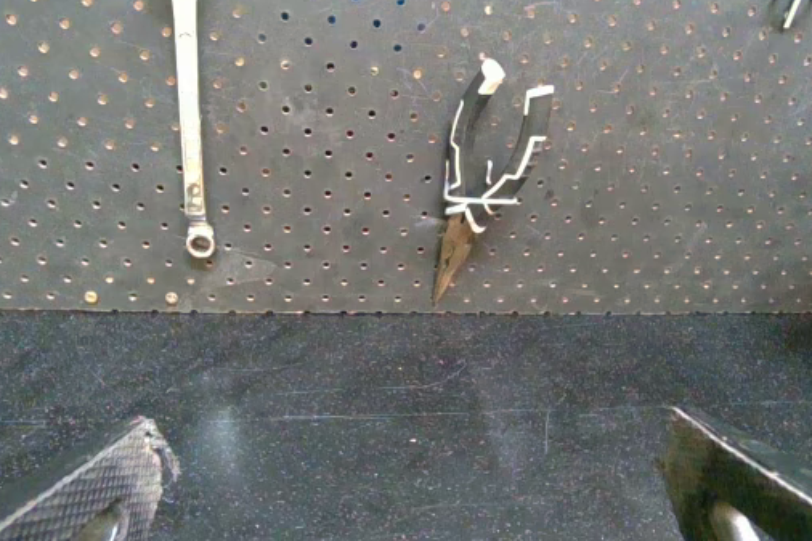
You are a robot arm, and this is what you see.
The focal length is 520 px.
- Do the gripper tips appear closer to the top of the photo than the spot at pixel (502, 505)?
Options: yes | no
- yes
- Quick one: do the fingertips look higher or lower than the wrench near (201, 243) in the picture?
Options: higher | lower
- lower
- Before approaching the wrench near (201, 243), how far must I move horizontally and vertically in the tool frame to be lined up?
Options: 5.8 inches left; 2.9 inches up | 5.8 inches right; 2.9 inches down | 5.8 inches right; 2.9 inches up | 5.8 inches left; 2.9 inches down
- 5.8 inches left; 2.9 inches down
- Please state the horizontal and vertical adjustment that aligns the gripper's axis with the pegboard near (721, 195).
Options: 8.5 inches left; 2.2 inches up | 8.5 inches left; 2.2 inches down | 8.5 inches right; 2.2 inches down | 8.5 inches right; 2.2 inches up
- 8.5 inches right; 2.2 inches down
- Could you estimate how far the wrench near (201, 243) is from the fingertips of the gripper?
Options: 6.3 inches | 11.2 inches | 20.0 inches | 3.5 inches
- 11.2 inches
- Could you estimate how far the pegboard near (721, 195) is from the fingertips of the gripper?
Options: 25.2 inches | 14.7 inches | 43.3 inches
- 14.7 inches
